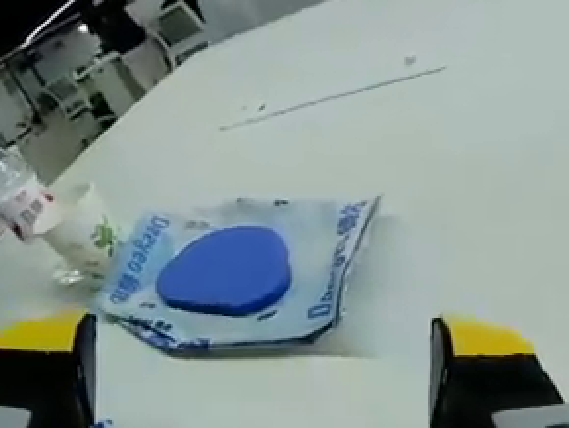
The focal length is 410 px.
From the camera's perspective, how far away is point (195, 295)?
273mm

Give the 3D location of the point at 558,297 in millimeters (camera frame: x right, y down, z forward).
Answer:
(130, 46, 164)

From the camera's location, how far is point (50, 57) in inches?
169.00

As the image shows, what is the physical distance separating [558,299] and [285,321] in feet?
0.469

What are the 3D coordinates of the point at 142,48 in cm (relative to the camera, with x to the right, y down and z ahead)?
(-123.9, -141.6, 322.5)

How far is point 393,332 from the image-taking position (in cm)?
20.1

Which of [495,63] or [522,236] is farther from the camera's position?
[495,63]

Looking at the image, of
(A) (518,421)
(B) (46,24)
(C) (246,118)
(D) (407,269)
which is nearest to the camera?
(A) (518,421)

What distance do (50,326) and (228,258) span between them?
0.204 metres

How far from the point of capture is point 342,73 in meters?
0.499

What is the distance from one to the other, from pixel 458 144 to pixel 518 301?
0.483ft

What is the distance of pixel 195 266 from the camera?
29.8cm

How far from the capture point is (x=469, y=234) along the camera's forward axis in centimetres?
22.3

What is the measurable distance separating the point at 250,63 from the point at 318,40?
0.510 ft

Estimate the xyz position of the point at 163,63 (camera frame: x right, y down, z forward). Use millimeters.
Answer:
(-1054, -1292, 3318)

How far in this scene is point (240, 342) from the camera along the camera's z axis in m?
0.227

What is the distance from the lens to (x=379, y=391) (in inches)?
7.04

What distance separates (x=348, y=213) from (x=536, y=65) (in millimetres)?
231

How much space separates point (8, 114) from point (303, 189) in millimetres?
5480

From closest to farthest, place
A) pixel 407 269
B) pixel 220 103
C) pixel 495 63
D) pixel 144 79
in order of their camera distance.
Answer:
pixel 407 269 < pixel 495 63 < pixel 220 103 < pixel 144 79

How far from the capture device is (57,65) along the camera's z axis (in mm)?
4367

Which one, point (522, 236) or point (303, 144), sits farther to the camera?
point (303, 144)

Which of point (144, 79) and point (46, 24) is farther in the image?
point (46, 24)
